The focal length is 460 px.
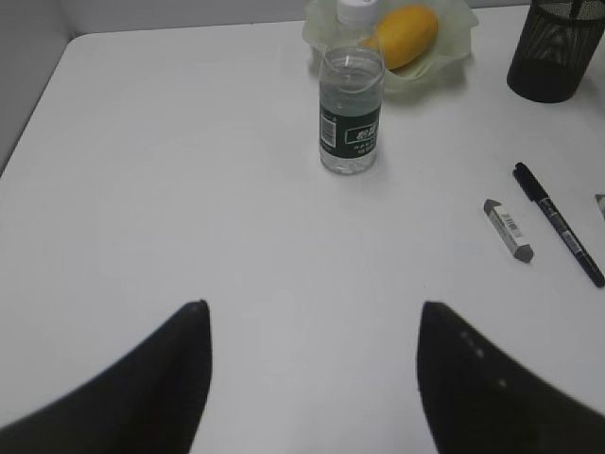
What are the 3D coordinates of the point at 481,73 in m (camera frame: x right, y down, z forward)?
(0.220, -0.168, 0.575)

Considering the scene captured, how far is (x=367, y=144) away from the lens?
1.471 ft

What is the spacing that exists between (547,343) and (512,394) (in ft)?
1.066

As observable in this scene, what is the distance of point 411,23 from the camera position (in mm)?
554

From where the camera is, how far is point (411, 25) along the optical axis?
554mm

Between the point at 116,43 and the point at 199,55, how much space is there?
0.126 meters

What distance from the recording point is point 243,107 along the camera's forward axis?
55.1cm

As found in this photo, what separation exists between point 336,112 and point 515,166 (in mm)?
192

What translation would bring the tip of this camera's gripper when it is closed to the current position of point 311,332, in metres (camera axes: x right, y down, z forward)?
(0.004, 0.061, 0.247)

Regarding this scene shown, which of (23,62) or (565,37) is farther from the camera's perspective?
(23,62)

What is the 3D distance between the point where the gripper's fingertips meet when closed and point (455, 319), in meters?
0.036

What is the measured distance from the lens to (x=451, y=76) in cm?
57.3

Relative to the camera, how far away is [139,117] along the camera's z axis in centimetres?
54.6

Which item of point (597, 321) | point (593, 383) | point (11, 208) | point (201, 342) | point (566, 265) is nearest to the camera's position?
point (201, 342)

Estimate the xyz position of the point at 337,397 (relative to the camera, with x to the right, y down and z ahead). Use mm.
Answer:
(25, 134, 335)

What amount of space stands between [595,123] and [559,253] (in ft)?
0.633

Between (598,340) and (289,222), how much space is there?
26.5cm

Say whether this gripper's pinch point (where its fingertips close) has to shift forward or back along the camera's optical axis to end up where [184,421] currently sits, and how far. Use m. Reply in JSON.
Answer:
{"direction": "back", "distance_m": 0.020}

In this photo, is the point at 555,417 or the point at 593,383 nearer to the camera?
the point at 555,417

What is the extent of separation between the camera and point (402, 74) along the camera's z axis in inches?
22.39

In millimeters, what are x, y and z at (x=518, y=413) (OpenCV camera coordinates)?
(33, 31, 71)

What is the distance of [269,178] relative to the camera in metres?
0.475

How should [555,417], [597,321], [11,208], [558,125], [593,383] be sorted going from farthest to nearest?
[558,125], [11,208], [597,321], [593,383], [555,417]

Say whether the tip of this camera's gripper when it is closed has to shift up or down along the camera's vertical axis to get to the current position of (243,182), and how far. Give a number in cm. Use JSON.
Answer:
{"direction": "up", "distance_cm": 6.4}

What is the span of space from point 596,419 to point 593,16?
1.768 ft

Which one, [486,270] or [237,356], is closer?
[237,356]

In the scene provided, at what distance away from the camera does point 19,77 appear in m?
0.538
